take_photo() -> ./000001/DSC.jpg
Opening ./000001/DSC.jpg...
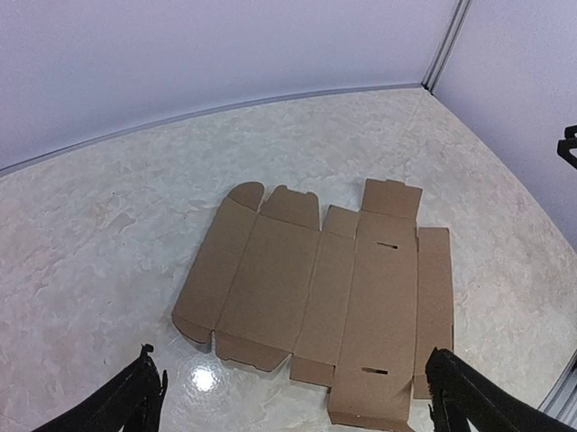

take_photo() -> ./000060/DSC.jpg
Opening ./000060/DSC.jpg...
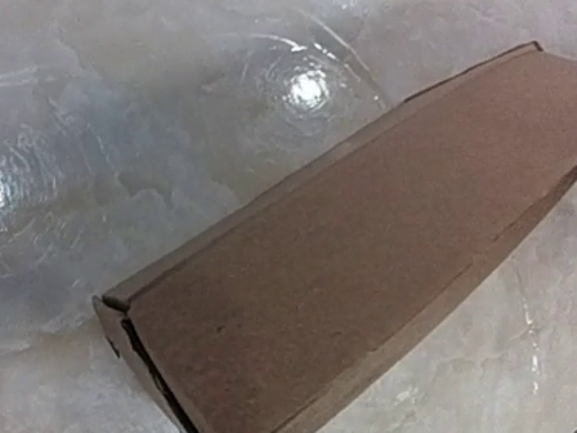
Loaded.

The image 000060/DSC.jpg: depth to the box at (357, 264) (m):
0.116
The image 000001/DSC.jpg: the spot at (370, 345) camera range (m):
0.341
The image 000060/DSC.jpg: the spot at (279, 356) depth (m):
0.101
